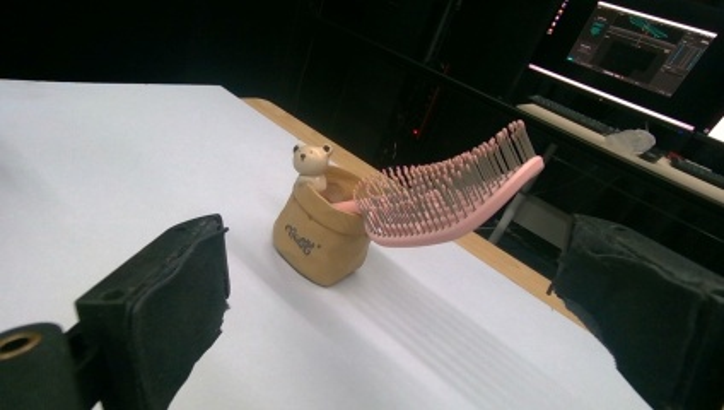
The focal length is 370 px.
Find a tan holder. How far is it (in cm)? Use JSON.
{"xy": [320, 236], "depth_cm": 28.8}
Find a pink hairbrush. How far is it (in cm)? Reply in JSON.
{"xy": [424, 204], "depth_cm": 20.5}
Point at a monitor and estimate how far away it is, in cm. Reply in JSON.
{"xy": [634, 50], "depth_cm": 127.5}
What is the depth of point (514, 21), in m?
1.53
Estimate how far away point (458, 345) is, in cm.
30.6
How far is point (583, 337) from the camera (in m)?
0.37
